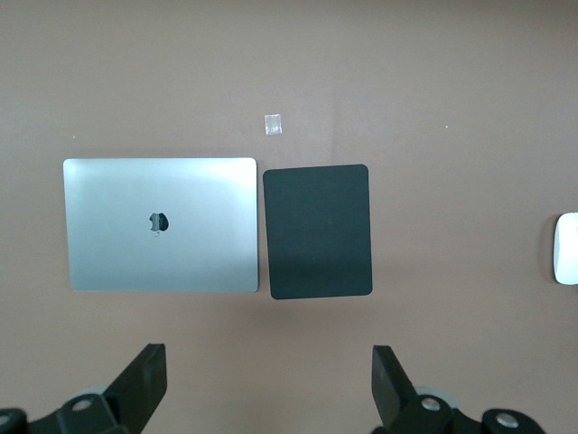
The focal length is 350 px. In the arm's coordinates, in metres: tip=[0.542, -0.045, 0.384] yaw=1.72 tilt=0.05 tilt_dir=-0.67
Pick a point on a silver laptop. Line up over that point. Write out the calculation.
Silver laptop: at (161, 225)
Where the gripper would land: (295, 229)
Gap right in the picture ≈ -0.210 m
Gap up in the picture ≈ 0.010 m
Picture right, in the arm's axes = (cos(yaw), sin(yaw)) = (cos(1.72), sin(1.72)) = (-0.149, 0.989)
Picture up, in the arm's axes = (-sin(yaw), cos(yaw)) = (-0.989, -0.149)
Move = gap right × picture right + gap up × picture up = -0.210 × (-0.149, 0.989) + 0.010 × (-0.989, -0.149) = (0.021, -0.209) m
Goal = tip + move = (0.542, -0.045) + (0.021, -0.209) = (0.563, -0.254) m
Length of the move = √(0.021² + (-0.209)²) = 0.210 m
Lined up before the move (within 0.02 m)? 0.210 ≥ 0.02, so no
